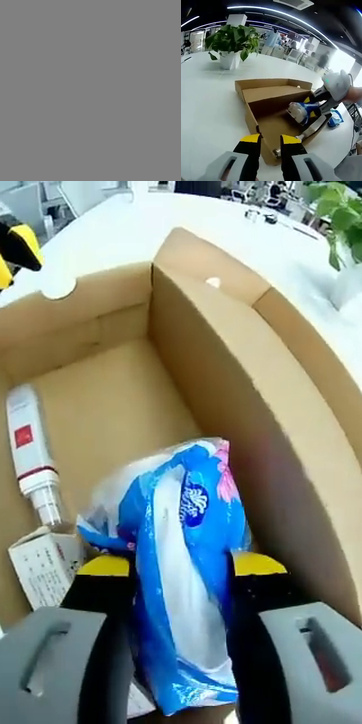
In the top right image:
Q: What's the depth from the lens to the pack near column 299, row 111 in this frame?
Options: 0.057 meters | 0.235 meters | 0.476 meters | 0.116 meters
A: 0.235 meters
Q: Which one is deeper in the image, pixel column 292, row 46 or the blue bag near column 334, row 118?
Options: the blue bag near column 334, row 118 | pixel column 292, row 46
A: pixel column 292, row 46
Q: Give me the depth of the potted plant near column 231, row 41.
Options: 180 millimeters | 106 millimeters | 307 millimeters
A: 307 millimeters
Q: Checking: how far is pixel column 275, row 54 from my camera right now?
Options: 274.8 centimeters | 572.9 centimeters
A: 274.8 centimeters
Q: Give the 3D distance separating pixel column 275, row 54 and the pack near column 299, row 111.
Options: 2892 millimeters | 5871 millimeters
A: 2892 millimeters
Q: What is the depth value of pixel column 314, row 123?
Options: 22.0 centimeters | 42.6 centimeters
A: 22.0 centimeters
